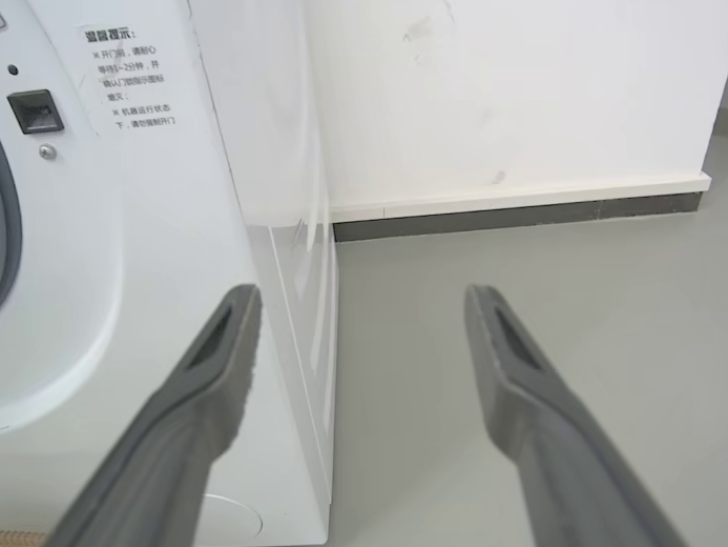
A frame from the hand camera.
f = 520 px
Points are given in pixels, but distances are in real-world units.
| Euclidean distance the spot at (207, 248) to the spot at (68, 177) | 90 millimeters. |
| distance from the spot at (210, 53) to the spot at (547, 446) | 250 millimeters. |
| Distance (the spot at (436, 182), the spot at (428, 93)) | 166 millimeters. |
| camera depth of the spot at (207, 248) | 303 millimeters. |
| deeper object, the spot at (547, 446) vs the spot at (68, 177) | The spot at (68, 177). |
| the spot at (436, 182) observed depth | 955 millimeters. |
| estimated depth of the spot at (210, 53) | 258 millimeters. |
| camera-to-spot at (428, 93) distance | 859 millimeters. |
